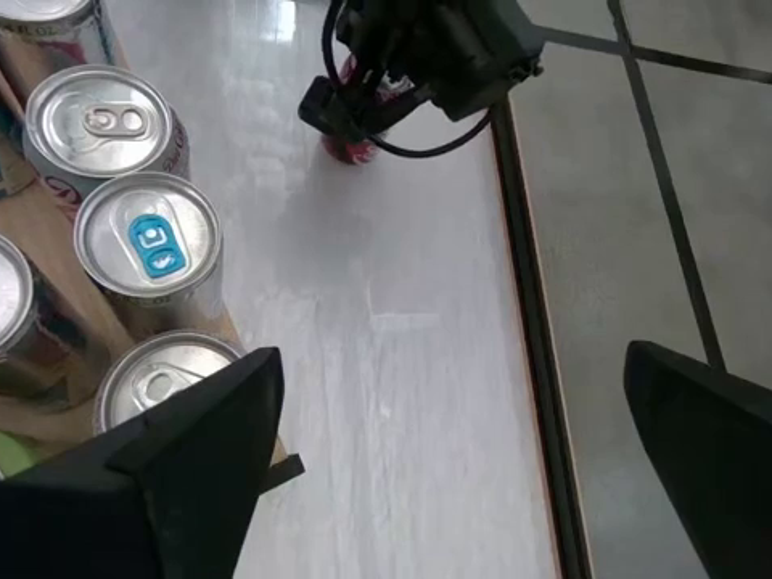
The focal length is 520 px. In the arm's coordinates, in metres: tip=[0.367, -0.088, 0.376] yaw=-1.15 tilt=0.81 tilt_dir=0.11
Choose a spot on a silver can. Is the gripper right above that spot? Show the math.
Silver can: at (148, 230)
Going straight down, the gripper lands at: (277, 473)
Offset right in the image ≈ -0.081 m
Offset up in the image ≈ 0.070 m
Image right, in the arm's axes = (cos(yaw), sin(yaw)) = (cos(-1.15), sin(-1.15)) = (0.408, -0.913)
Image up, in the arm's axes = (-sin(yaw), cos(yaw)) = (0.913, 0.408)
Move = offset right × image right + offset up × image up = -0.081 × (0.408, -0.913) + 0.070 × (0.913, 0.408) = (0.031, 0.103) m
Target = tip + move = (0.367, -0.088) + (0.031, 0.103) = (0.398, 0.015) m
Length of the move = √(0.031² + 0.103²) = 0.108 m
Lined up (within 0.02 m)? 0.108 ≥ 0.02, so no
